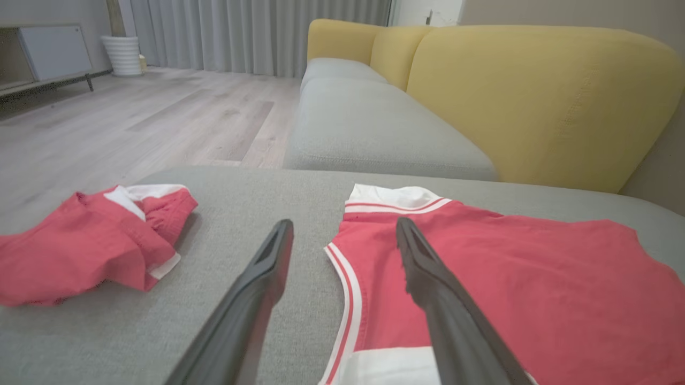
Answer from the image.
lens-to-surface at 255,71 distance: 3.43m
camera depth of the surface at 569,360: 0.21m
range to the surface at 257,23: 3.14m
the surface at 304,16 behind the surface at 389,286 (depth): 2.90m
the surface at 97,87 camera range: 2.17m
